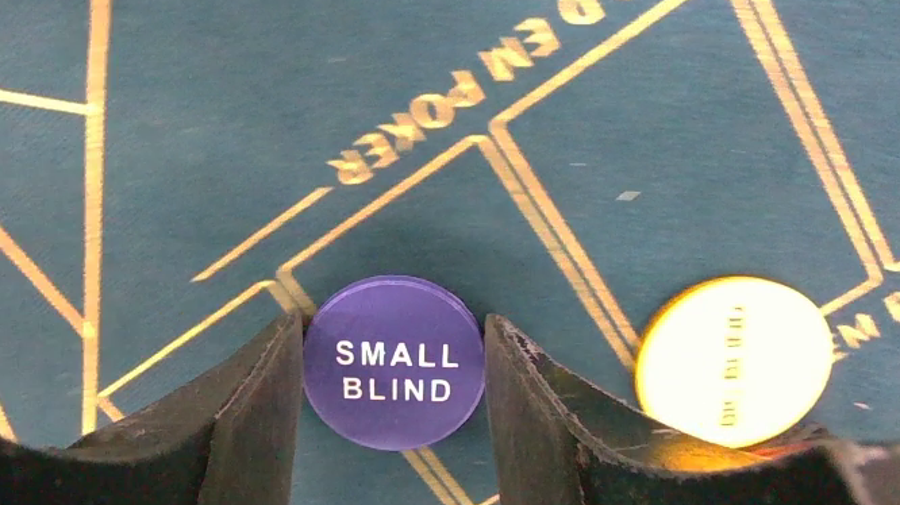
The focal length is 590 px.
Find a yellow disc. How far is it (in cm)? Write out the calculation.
Position in the image: (737, 350)
Edge pixels: (645, 332), (824, 386)
Apparent span = sqrt((824 - 645)^2 + (386 - 332)^2) = 187 px
Actual span ≈ 4.9 cm
Depth = focal length * actual span / apparent span = 590 * 4.9 / 187 = 15.5 cm
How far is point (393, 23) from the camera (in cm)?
13.0
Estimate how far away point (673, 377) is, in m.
0.151
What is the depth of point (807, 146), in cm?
13.7
